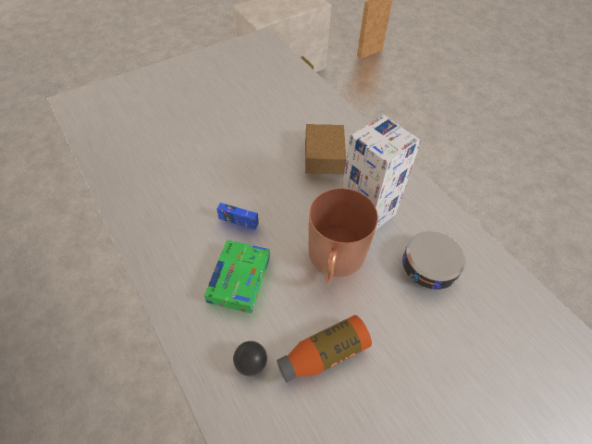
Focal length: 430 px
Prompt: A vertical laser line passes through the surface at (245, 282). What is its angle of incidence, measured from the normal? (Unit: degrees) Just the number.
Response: 0

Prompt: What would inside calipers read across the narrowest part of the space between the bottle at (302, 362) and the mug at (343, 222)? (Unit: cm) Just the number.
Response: 5.2

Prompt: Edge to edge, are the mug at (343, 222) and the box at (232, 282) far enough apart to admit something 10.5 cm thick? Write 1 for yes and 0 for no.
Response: 0

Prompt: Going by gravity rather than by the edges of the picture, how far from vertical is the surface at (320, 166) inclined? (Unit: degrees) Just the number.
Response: 0

